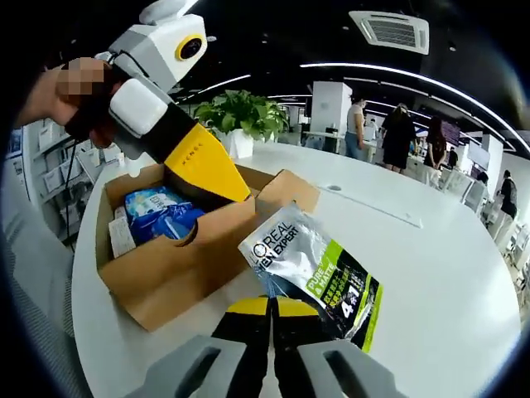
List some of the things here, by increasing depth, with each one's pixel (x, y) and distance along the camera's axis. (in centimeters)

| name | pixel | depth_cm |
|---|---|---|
| brown cardboard box | [156, 282] | 10.7 |
| blue plastic packet | [151, 213] | 21.3 |
| green potted plant | [241, 118] | 59.1 |

